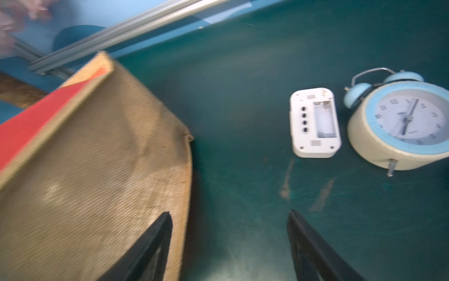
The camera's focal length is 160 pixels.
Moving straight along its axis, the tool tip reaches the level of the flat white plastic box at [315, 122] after 13.5 cm.
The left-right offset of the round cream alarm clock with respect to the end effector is 18.0 cm to the right.
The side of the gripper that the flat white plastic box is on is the right.
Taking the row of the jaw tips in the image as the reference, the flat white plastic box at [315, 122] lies above it.
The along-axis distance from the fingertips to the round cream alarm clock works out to 9.1 cm.
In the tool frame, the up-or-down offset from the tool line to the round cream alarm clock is 2.3 cm up.
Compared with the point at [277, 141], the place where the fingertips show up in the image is lower.
